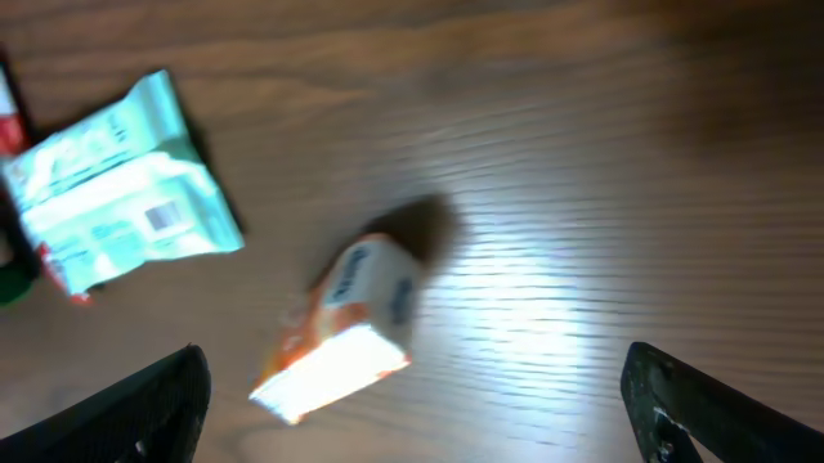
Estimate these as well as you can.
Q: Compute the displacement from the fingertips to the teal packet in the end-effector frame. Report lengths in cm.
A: left by 14.1 centimetres, up by 0.2 centimetres, forward by 11.6 centimetres
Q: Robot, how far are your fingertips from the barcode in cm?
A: 16.3 centimetres
